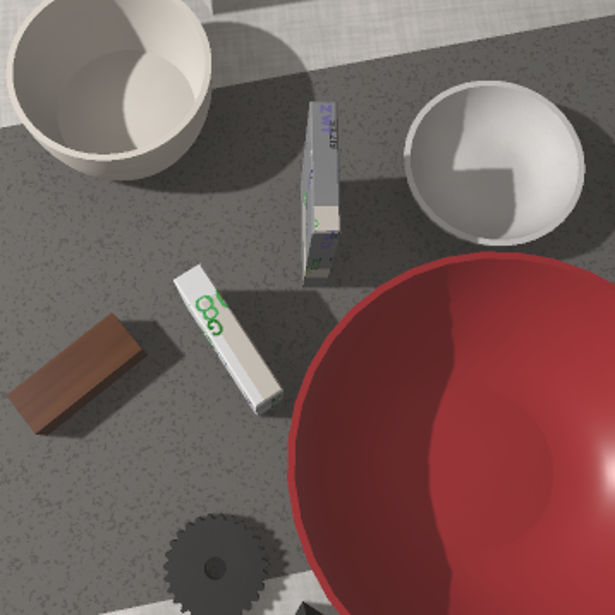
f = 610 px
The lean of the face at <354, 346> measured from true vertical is 31 degrees.
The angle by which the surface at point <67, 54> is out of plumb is 21 degrees.
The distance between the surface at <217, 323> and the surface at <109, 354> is 0.06 m.
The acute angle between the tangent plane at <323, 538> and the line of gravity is 29 degrees.
